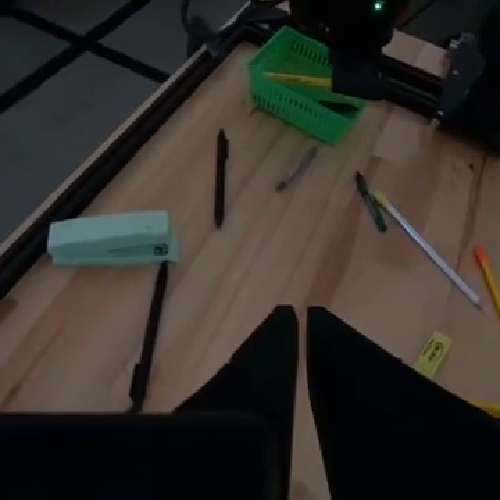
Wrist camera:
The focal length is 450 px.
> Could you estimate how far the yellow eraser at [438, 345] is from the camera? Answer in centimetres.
44.6 centimetres
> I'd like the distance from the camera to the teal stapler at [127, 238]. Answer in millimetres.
414 millimetres
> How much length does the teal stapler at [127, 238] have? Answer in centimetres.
11.6 centimetres
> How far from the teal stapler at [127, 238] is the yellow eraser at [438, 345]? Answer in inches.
12.5 inches
